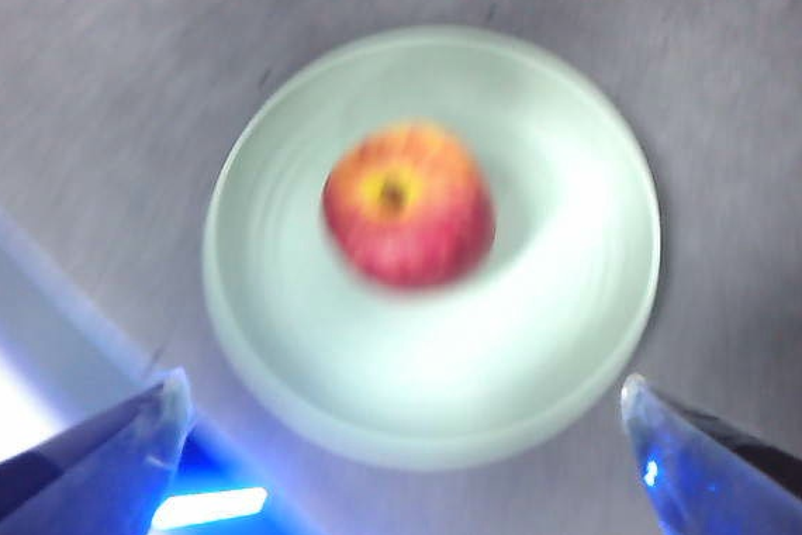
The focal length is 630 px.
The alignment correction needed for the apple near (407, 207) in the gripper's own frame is 0.1 centimetres to the left and 0.8 centimetres up.
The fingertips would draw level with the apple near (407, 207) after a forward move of 11.6 centimetres.
